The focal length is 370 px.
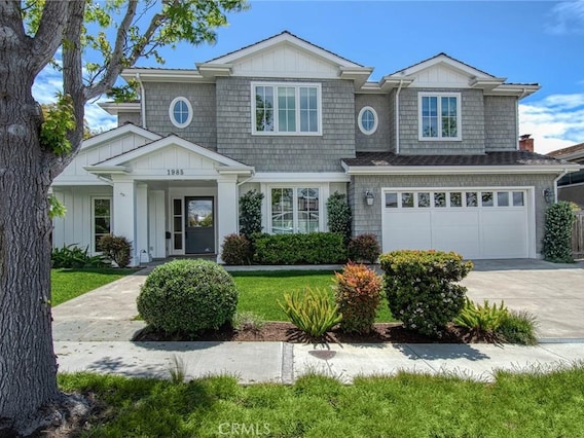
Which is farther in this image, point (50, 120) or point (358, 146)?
point (358, 146)

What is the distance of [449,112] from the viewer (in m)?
15.1

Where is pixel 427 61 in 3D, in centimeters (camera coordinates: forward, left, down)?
(1470, -534, -624)

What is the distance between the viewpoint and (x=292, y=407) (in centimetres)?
335

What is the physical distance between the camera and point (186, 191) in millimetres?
15345

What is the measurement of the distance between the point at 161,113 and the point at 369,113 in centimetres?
827

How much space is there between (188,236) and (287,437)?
1323cm

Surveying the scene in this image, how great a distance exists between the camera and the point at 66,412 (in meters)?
3.15

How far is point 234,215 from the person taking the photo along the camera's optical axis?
1250 centimetres

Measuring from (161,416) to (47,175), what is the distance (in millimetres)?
2290

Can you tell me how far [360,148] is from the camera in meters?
15.3

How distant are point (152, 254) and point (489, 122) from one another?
15022mm

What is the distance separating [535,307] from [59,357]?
8.11m

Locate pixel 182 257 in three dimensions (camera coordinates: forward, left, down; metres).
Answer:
(14.57, 4.27, 1.50)

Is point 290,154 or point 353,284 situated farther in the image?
point 290,154

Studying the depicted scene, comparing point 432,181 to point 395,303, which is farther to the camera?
point 432,181

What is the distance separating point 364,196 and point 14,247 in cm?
1133

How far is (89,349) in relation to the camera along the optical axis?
5.00 meters

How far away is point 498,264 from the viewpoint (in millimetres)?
12539

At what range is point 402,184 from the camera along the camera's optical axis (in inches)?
525

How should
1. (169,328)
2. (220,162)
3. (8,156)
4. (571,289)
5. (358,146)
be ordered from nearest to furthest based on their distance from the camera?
(8,156)
(169,328)
(571,289)
(220,162)
(358,146)

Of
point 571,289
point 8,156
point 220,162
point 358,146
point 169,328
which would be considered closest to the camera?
point 8,156

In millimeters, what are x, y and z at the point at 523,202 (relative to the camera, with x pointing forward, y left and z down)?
(13749, -8579, -628)
